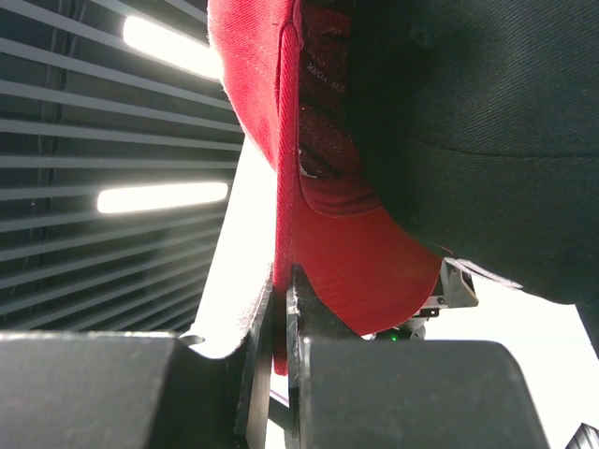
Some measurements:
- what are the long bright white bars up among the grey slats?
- Those are ceiling lights.
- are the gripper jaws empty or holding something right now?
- They're closed on the edge of some red fabric.
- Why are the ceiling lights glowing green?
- They aren't green, the ceiling lights are glowing white.
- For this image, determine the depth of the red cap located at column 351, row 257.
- Around 0.7 feet
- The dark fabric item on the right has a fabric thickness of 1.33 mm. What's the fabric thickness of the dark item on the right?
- Its fabric thickness is 1.33 mm.
